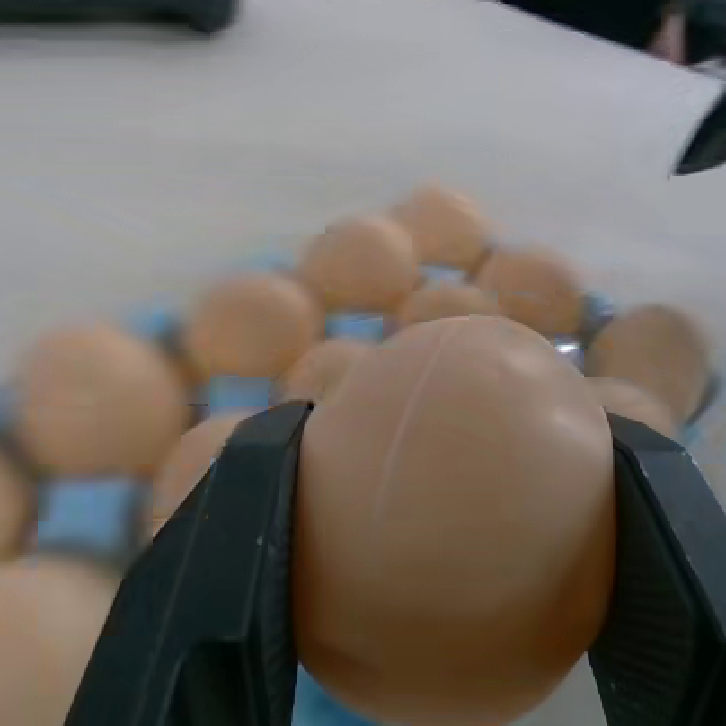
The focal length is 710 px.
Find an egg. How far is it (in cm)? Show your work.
Position in the image: (451, 574)
Edges: (295, 526), (613, 526)
Span in the image = 613 - 295 = 318 px
True span ~ 3.4 cm
Distance = focal length * true span / span in the image = 710 * 3.4 / 318 = 7.6 cm
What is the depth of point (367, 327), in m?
0.226
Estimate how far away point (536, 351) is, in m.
0.084
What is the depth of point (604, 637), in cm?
8.0
